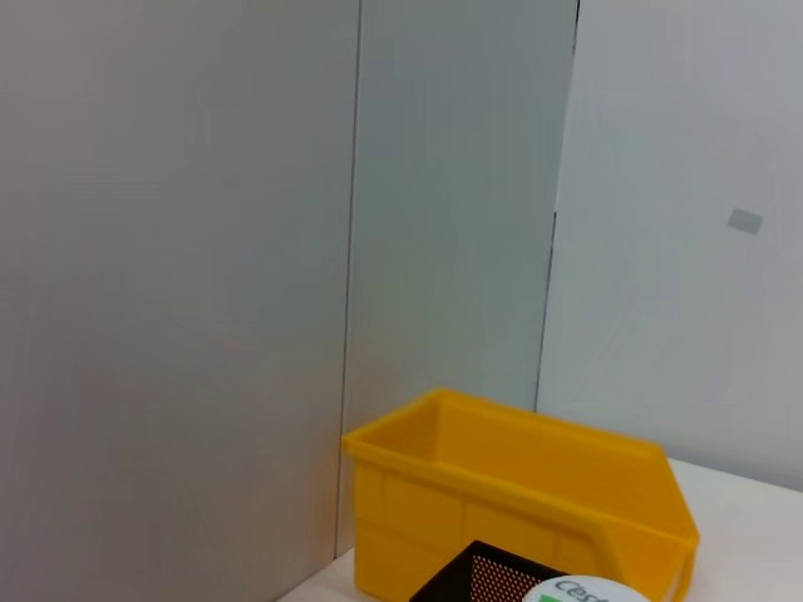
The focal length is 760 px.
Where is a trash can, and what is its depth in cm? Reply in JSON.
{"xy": [513, 502], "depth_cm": 46.1}
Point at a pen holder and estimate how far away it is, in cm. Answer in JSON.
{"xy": [483, 580], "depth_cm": 42.2}
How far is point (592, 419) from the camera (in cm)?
89.8
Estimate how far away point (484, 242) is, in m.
0.74
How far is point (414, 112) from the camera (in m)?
0.59
